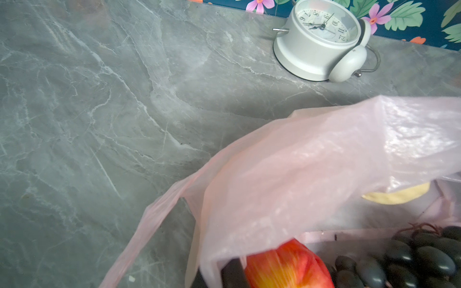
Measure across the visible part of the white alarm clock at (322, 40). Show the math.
Physical size ≈ 13.4 cm
Opposite edges: (276, 38), (367, 42)
Apparent size = √((367 − 276)² + (42 − 38)²) = 91 px
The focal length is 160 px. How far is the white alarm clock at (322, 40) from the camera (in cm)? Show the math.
Depth = focal length × physical size / apparent size = 160 × 13.4 / 91 = 23.6 cm
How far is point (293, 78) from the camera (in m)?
0.255
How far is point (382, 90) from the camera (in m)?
0.268
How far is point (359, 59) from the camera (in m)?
0.214
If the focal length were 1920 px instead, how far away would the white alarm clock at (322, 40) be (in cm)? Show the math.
Depth = focal length × physical size / apparent size = 1920 × 13.4 / 91 = 282.7 cm
